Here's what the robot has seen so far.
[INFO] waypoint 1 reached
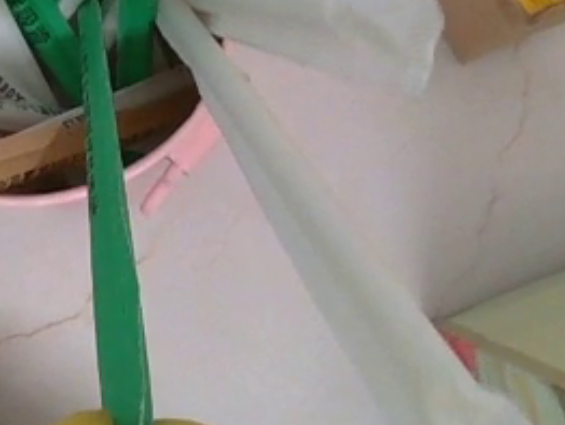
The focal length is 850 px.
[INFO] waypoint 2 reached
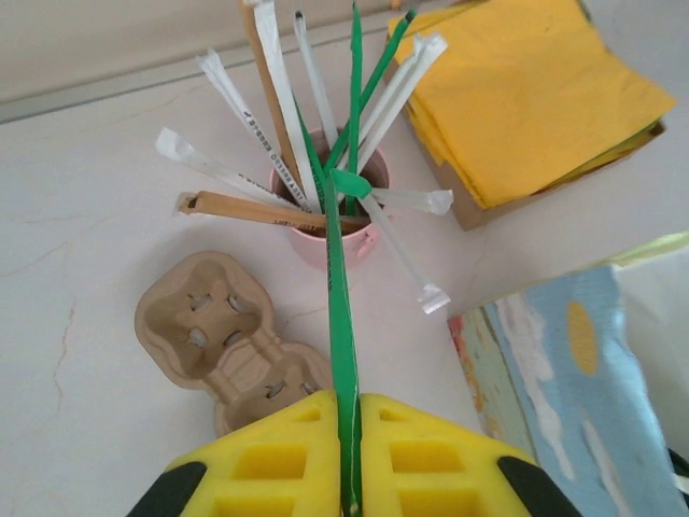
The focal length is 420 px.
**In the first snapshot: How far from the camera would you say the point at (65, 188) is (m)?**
I'd say 0.196 m.

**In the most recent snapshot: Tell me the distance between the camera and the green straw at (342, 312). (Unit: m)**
It's 0.113 m away.

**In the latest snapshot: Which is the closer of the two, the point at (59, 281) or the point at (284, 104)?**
The point at (284, 104) is closest.

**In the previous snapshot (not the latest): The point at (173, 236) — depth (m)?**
Depth: 0.300 m.

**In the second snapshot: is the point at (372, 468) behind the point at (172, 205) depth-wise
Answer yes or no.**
no

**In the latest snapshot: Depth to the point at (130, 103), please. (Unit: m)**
0.462 m.

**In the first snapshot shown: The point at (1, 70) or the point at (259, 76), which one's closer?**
The point at (1, 70) is nearer.

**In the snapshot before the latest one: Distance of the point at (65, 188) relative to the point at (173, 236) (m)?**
0.106 m

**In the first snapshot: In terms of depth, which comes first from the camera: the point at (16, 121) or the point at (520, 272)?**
The point at (16, 121), it seems.

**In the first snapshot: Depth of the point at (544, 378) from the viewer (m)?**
0.207 m or so.

